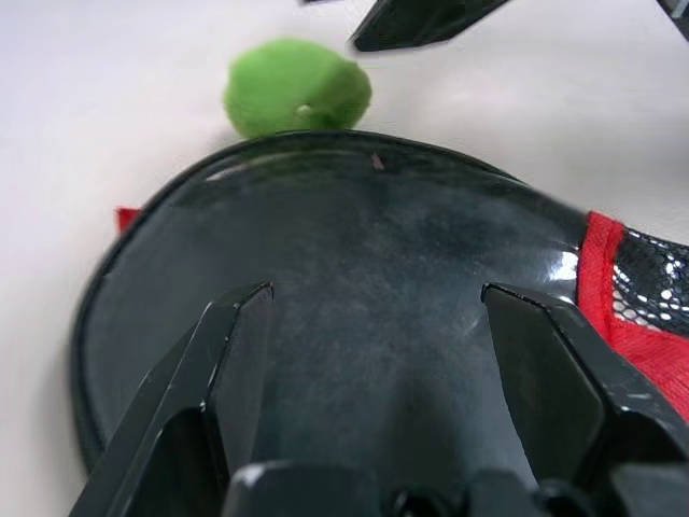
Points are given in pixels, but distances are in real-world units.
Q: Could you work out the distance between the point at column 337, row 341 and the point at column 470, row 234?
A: 71 mm.
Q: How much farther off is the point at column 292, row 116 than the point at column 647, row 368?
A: 60 mm.
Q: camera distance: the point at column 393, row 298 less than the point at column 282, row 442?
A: No.
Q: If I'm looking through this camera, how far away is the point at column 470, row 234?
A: 165 mm.
